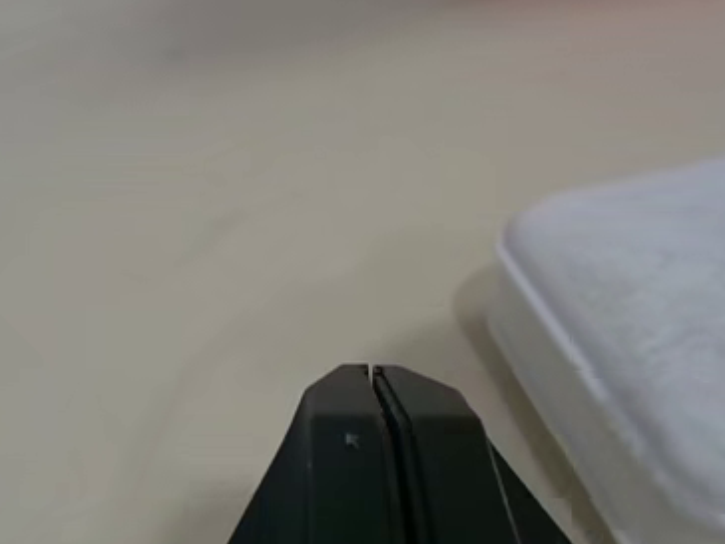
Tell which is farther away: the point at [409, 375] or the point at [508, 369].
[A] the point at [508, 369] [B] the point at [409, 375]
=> A
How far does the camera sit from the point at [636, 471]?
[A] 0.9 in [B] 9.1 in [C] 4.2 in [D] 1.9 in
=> C
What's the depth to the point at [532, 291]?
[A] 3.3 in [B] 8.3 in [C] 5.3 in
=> C
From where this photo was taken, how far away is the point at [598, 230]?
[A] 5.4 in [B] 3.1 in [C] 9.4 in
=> A
